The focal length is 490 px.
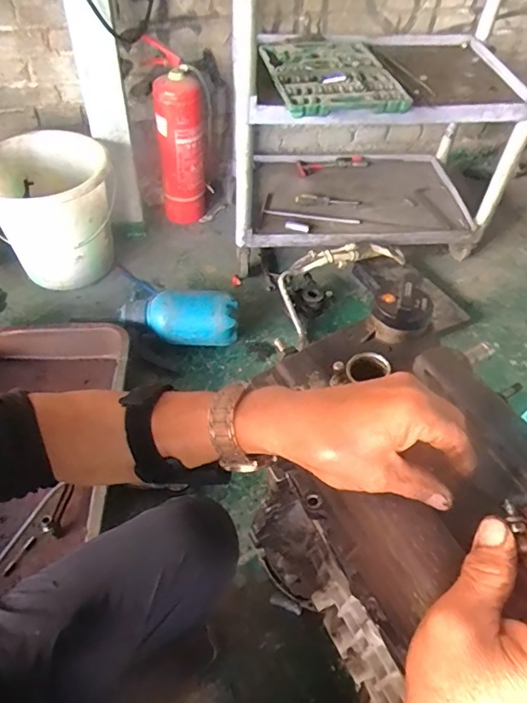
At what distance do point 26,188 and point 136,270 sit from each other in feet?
1.147

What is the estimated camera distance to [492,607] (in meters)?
0.229

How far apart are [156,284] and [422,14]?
1069mm

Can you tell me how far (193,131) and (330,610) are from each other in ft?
4.014

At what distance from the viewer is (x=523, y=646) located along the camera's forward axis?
0.693 feet

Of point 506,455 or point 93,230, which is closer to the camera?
point 506,455

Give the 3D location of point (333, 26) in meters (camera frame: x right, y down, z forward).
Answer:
(0.199, -0.928, 1.442)

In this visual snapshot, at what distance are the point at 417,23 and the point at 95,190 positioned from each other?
3.458 ft

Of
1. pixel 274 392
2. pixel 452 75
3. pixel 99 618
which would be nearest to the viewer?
pixel 274 392

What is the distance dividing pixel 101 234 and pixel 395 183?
877 millimetres

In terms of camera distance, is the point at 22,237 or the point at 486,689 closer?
the point at 486,689

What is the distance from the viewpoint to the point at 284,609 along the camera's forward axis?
0.803 metres

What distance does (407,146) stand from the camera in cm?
171.0

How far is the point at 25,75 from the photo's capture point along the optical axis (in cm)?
127.9

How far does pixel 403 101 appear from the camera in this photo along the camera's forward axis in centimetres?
105.0

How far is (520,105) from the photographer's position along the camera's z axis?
1.122 m

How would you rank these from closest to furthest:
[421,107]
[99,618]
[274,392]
[274,392] → [99,618] → [421,107]

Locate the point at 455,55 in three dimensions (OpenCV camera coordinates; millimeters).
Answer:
(481, -740, 1276)

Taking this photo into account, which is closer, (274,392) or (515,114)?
(274,392)

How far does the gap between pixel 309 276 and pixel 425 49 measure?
0.656 meters

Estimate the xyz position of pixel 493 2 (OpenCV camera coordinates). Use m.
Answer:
(0.574, -0.871, 1.282)

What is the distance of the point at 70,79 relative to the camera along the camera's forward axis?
1.267m

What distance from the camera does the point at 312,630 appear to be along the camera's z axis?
30.65 inches
